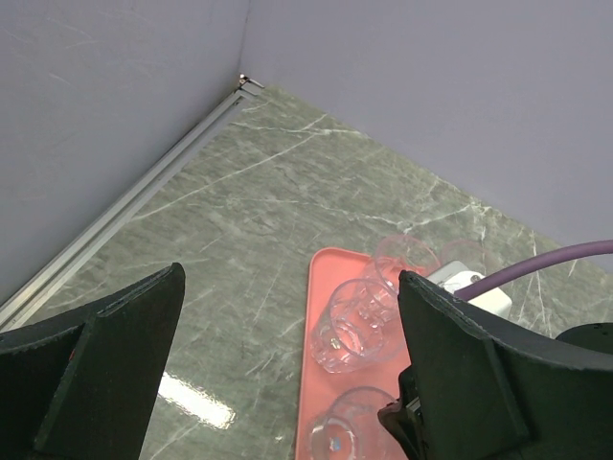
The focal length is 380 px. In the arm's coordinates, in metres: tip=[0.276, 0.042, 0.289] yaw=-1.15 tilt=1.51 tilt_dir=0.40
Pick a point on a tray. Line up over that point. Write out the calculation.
Tray: pixel (321, 288)
Spot straight below the gripper: (213, 407)
Gap right in the image: about 0.112 m
Gap up in the image: about 0.144 m
Image right, in the arm's axes = (cos(yaw), sin(yaw)) = (cos(-1.15), sin(-1.15)) = (0.408, -0.913)
Image up, in the arm's axes = (-sin(yaw), cos(yaw)) = (0.913, 0.408)
Move = gap right * image right + gap up * image up = 0.112 * (0.408, -0.913) + 0.144 * (0.913, 0.408) = (0.177, -0.044) m
Target = tip + move = (0.276, 0.042) + (0.177, -0.044) = (0.453, -0.002) m
Length of the move = sqrt(0.177^2 + (-0.044)^2) = 0.182 m
Lined up to begin with (within 0.02 m)? 0.182 >= 0.02, so no
